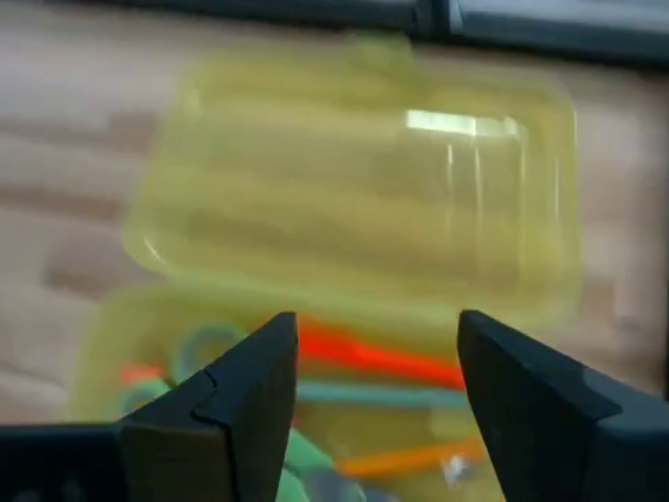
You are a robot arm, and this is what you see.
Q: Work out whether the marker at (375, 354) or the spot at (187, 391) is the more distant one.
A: The marker at (375, 354)
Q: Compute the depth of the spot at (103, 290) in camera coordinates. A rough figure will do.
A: 25 centimetres
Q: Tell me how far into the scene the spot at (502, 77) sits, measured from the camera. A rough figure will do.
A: 27 centimetres
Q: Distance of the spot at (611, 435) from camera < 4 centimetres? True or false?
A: False
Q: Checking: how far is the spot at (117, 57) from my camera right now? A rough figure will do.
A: 29 centimetres
